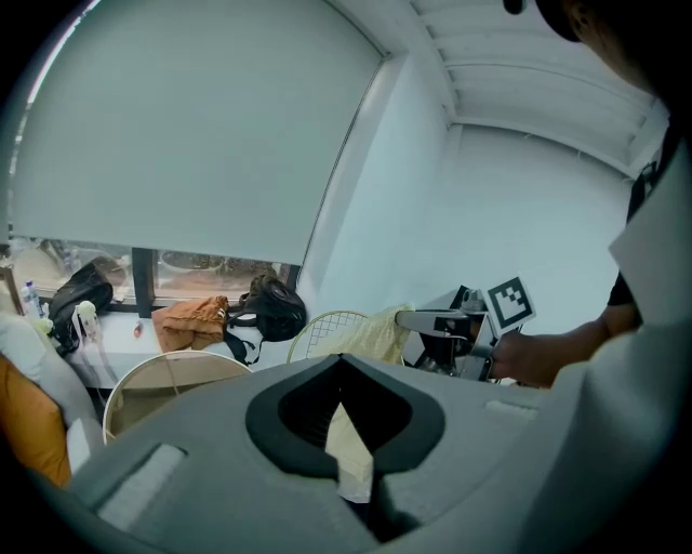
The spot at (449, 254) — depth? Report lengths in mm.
~1360 millimeters

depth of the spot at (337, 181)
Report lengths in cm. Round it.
~92 centimeters

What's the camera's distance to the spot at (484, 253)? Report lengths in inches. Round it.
~45 inches

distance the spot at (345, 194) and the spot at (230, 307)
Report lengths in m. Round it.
~0.92 meters

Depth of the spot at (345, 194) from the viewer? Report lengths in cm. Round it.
~87 centimeters

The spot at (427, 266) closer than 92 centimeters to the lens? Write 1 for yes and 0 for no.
0

